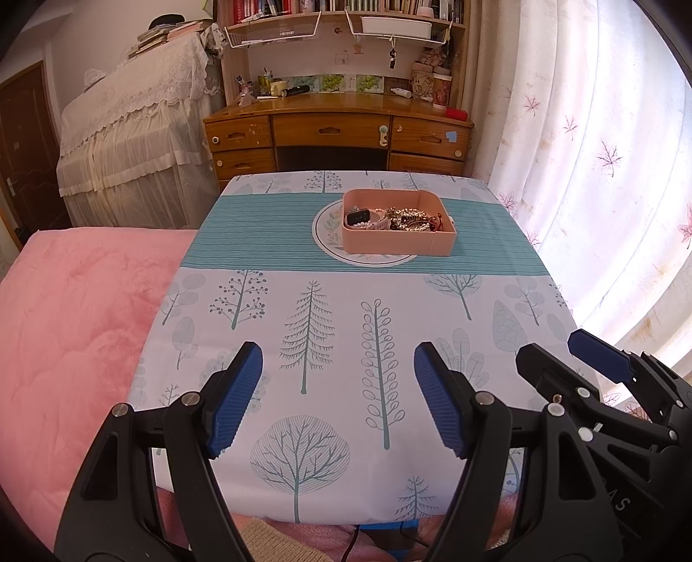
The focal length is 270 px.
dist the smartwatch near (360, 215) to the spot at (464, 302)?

0.229 m

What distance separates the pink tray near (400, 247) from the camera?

0.406 m

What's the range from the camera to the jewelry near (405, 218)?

0.451 m

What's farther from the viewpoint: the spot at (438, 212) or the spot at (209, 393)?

the spot at (438, 212)

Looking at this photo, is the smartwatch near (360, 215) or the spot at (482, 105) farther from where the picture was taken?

the spot at (482, 105)

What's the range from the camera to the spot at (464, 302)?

0.348 m

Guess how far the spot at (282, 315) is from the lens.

0.340 m

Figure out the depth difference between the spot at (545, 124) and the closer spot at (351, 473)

0.236 m

